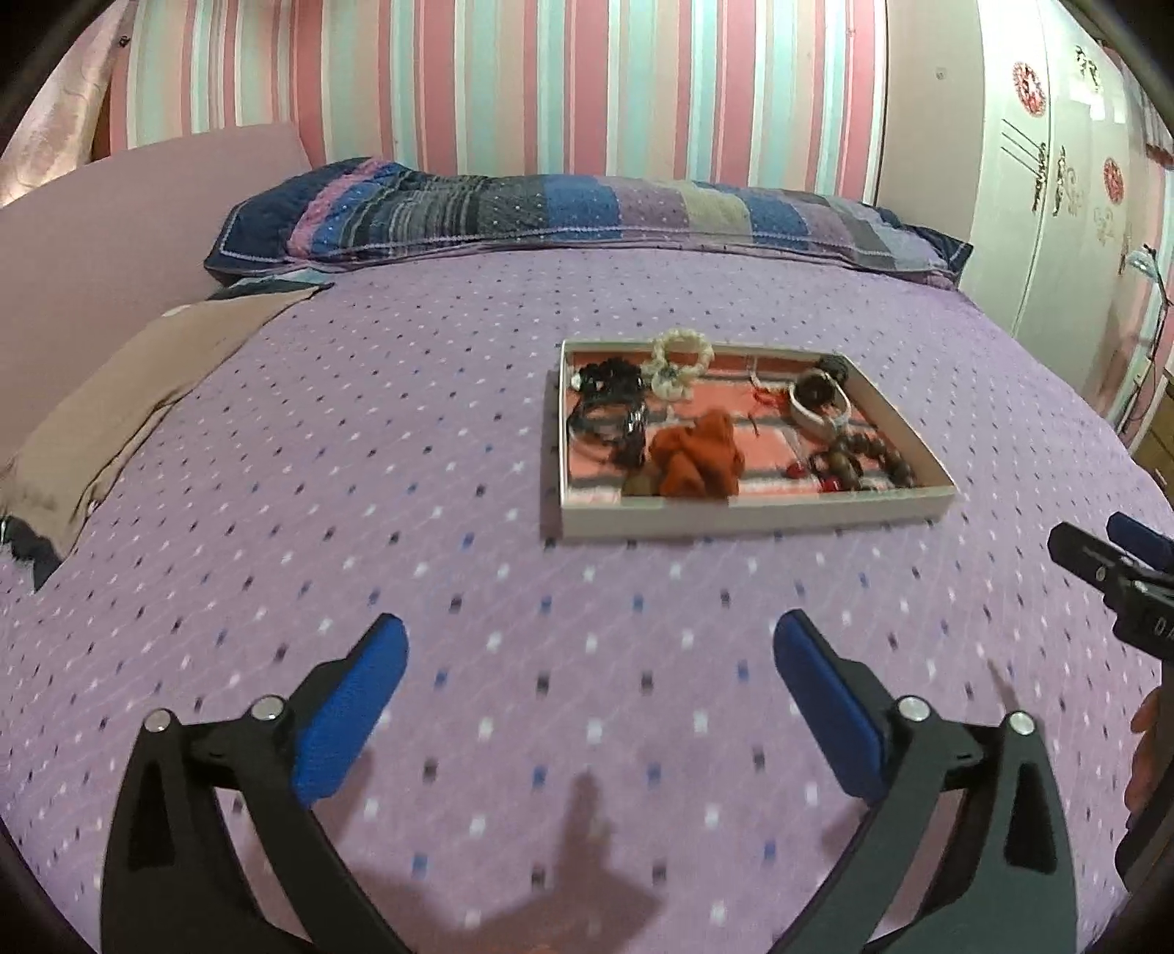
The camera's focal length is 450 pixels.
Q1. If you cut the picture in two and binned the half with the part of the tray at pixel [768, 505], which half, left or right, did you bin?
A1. right

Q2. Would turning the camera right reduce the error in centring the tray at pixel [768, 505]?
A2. yes

